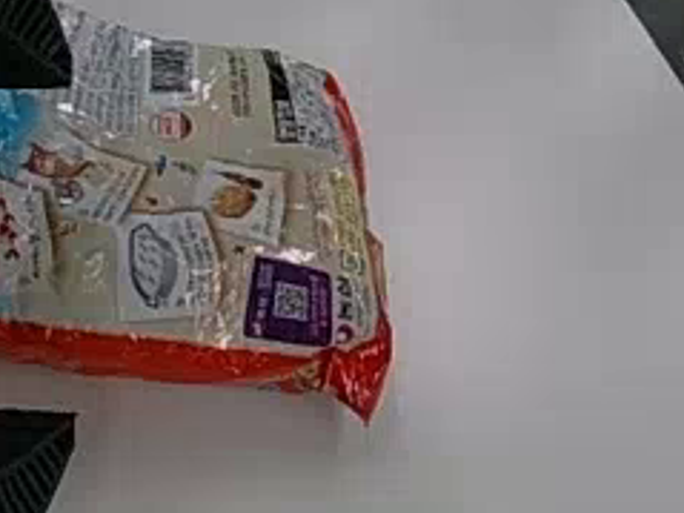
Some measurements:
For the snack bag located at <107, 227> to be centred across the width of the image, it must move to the right.
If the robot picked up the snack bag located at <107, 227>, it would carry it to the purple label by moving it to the right in the frame.
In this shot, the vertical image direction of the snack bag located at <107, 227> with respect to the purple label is up.
